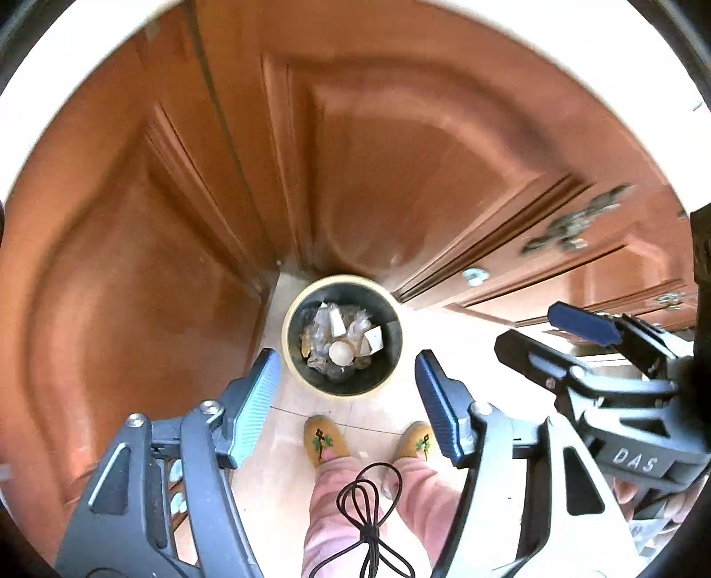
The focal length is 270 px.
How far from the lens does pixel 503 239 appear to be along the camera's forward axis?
10.81 inches

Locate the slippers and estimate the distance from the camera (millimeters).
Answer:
(323, 439), 632 millimeters

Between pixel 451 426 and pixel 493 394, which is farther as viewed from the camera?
pixel 493 394

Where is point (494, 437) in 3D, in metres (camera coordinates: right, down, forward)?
(0.042, 0.044, 0.062)

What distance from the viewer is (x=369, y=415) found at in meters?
0.744

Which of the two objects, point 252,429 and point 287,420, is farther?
point 287,420

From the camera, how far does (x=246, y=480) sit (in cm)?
62.9

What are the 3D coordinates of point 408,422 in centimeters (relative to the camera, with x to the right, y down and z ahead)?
(18.0, 42.1, 75.1)

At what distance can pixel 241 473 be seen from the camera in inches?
24.83

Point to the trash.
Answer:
(331, 329)

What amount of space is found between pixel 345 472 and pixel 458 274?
47.8cm

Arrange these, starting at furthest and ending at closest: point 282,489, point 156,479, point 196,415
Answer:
point 282,489 → point 196,415 → point 156,479

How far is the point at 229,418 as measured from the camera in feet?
0.234

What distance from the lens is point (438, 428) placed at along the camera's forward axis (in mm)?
84

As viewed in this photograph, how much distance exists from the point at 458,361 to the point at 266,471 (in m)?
0.667

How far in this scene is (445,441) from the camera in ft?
0.247

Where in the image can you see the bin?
[293,356]

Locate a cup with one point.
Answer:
(341, 352)

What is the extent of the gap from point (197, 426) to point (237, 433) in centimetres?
1.2

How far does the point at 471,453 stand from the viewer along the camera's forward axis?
6.3 cm
